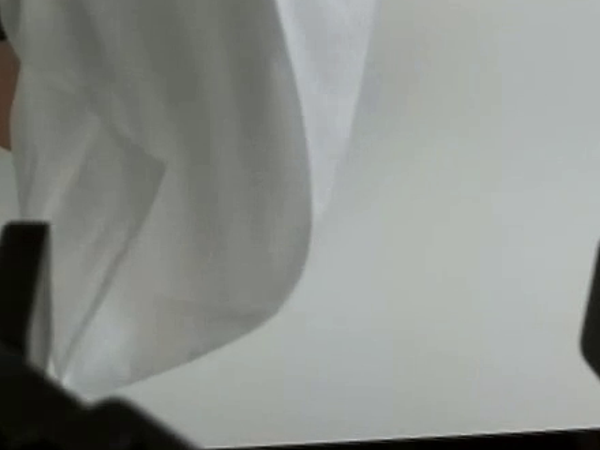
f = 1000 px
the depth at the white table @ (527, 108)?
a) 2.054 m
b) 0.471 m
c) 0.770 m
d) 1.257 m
b
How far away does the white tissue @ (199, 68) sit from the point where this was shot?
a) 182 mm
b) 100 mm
a
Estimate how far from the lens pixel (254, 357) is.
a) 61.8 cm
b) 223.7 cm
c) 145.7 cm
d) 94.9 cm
a
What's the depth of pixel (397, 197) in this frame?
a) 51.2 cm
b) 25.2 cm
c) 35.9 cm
a
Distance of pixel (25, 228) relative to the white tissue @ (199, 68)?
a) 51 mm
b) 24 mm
a
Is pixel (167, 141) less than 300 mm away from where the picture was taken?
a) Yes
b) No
a
